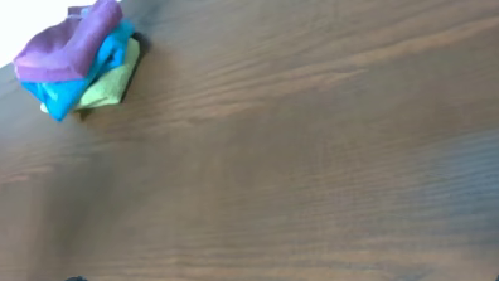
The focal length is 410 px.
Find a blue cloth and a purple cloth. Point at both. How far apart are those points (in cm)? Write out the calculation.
Blue cloth: pixel (57, 95), depth ≈ 54.2 cm
Purple cloth: pixel (57, 56), depth ≈ 52.5 cm
Offset across the image ≈ 4.9 cm
Depth offset = 54.2 − 52.5 = 1.7 cm
Straight-line distance = √(offset across the image² + depth offset²) = √(4.9² + 1.7²) = 5.2 cm
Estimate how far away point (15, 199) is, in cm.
57.6
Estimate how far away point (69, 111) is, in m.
0.618
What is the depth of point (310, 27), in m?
0.426
